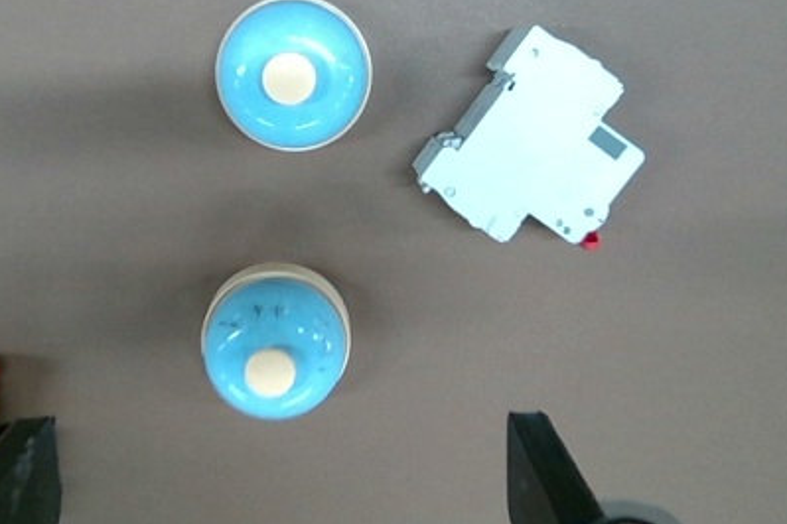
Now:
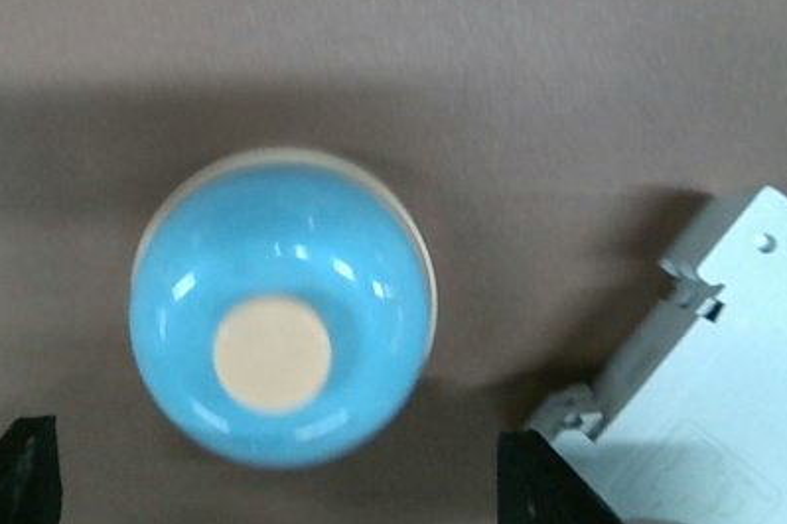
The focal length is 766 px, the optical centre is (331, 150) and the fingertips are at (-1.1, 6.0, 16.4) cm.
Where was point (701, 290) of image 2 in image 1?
[505, 77]
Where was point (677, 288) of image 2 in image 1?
[494, 77]
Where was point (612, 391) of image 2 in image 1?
[464, 128]
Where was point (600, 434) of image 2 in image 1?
[460, 147]
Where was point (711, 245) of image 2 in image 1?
[509, 54]
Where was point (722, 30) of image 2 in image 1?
out of view
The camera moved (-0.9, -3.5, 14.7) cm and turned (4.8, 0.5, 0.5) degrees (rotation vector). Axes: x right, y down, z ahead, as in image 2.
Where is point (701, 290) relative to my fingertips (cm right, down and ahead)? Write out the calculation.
Same point in image 1: (505, 77)
Lens distortion: small
Corrected for the turn = (505, 77) rotated by (-4.8, -0.5, -0.5) degrees = (497, 140)
Parallax in x = 497 - 701 = -204 px
Pixels from centre = 497 - 331 = 166 px
Depth = (focal length × move right - pixels from centre × move ahead) / parallax = (766 × (-0.9) - 166 × 14.7) / (-204) = (-689.4 - 2440.2) / (-204) = -3129.6 / (-204) = 15.3 cm
Right of the camera = (x - centre x) × depth / focal length = (701 - 331) × 15.3 / 766 = 7.4 cm
Down from the camera = (y - centre y) × depth / focal length = (290 - 150) × 15.3 / 766 = 2.8 cm
Offset = (right, down, depth) - fingertips = (7.4, 2.8, 15.3) - (-1.1, 6.0, 16.4) = (8.5, -3.2, -1.1) cm
Would closing now pinch that exact spot? no
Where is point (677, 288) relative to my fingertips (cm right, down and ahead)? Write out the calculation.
Same point in image 1: (494, 77)
Lens distortion: small
Corrected for the turn = (494, 77) rotated by (-4.8, -0.5, -0.5) degrees = (486, 140)
Parallax in x = 486 - 677 = -191 px
Pixels from centre = 486 - 331 = 155 px
Depth = (focal length × move right - pixels from centre × move ahead) / parallax = (766 × (-0.9) - 155 × 14.7) / (-191) = (-689.4 - 2278.5) / (-191) = -2967.9 / (-191) = 15.5 cm
Right of the camera = (x - centre x) × depth / focal length = (677 - 331) × 15.5 / 766 = 7.0 cm
Down from the camera = (y - centre y) × depth / focal length = (288 - 150) × 15.5 / 766 = 2.8 cm
Offset = (right, down, depth) - fingertips = (7.0, 2.8, 15.5) - (-1.1, 6.0, 16.4) = (8.1, -3.2, -0.9) cm
Would closing now pinch that exact spot? no
